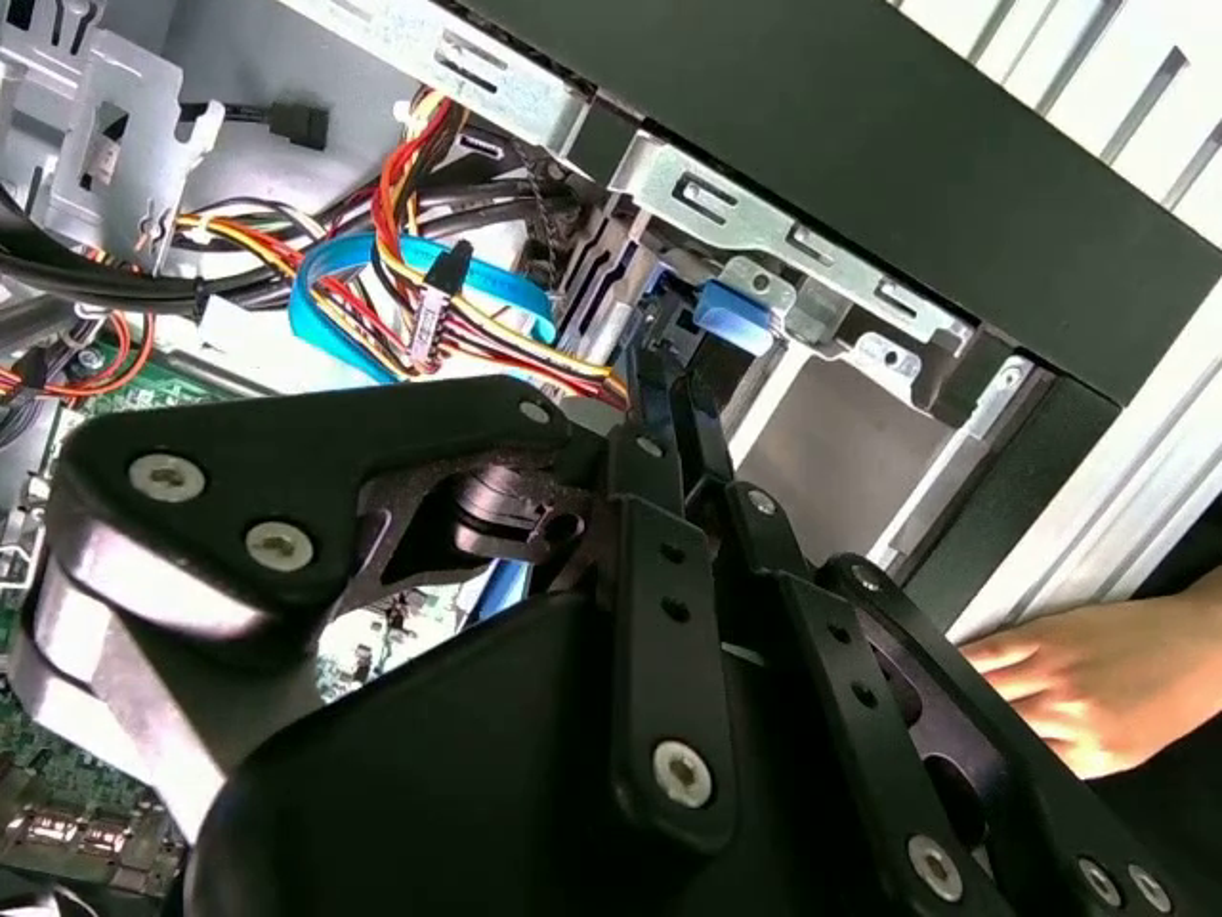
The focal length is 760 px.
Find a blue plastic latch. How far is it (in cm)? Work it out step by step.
Position in the image: (732, 316)
Edge pixels: (699, 300), (772, 336)
Span in the image = √((772 - 699)² + (336 - 300)²) = 81 px
Real span ≈ 1.7 cm
Depth = focal length · real span / span in the image = 760 · 1.7 / 81 = 16.0 cm
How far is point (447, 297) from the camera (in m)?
0.149
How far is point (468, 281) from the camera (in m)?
0.192
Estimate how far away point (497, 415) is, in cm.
10.7
